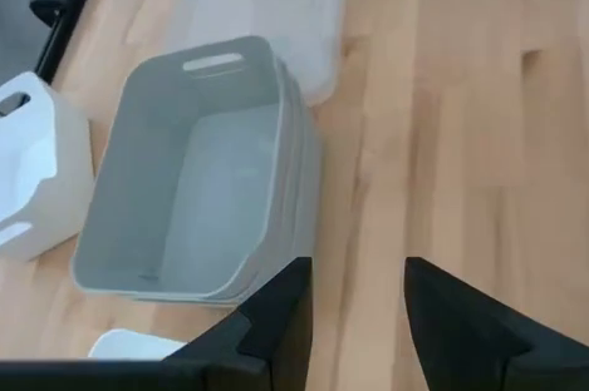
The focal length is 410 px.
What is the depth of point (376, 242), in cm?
34.9
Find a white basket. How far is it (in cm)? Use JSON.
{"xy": [19, 163], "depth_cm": 54.4}
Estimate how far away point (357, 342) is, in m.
0.325
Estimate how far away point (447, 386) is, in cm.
7.8
